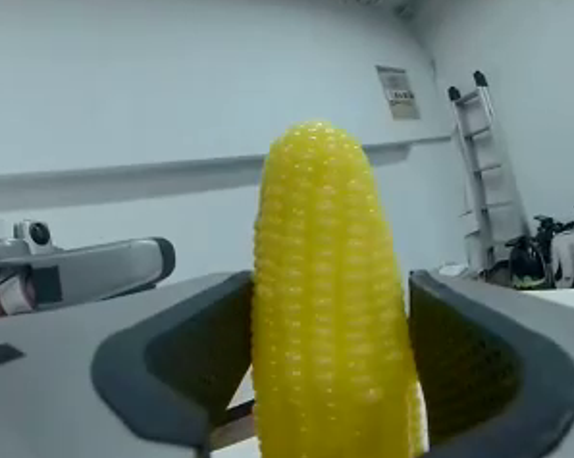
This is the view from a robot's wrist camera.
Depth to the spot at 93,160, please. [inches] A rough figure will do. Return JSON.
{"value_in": 53}
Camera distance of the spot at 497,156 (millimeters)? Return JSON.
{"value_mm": 2227}
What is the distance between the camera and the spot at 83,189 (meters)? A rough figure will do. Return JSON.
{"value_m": 1.41}
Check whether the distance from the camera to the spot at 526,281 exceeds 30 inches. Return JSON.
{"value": true}
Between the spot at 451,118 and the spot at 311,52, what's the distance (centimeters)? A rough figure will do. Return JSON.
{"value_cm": 169}
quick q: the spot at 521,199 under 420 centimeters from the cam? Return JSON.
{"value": true}
